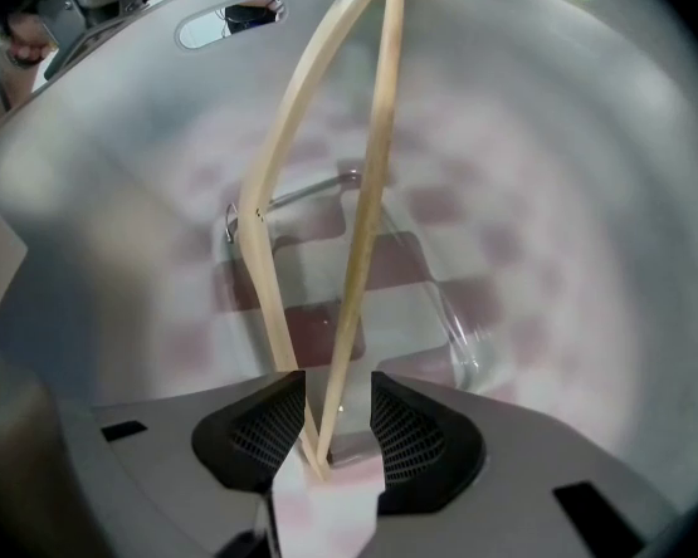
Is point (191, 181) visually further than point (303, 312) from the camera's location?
Yes

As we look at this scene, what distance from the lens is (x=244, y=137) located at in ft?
0.872

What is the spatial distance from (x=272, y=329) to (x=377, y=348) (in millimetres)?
110

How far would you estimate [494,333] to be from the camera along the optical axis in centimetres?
19.2

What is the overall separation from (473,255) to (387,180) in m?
0.149

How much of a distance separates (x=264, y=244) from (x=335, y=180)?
0.127 m

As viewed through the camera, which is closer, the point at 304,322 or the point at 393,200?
the point at 304,322

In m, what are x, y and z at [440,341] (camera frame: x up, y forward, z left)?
(-0.066, 0.190, -0.099)

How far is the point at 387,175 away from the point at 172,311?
33.6 cm

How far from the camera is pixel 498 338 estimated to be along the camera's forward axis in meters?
0.190

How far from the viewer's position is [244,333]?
7.08 inches

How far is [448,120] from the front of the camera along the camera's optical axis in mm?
303

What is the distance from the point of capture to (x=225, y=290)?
191 mm

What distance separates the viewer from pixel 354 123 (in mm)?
277

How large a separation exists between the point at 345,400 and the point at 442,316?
0.134 m

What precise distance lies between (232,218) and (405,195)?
231 mm

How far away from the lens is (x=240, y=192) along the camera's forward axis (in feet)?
0.753

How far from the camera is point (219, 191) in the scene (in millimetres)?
230

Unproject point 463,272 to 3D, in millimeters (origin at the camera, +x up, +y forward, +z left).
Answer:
(8, 211, -137)

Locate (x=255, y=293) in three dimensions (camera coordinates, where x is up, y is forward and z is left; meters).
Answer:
(-0.016, 0.193, 0.101)

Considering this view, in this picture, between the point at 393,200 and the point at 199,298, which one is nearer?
the point at 199,298
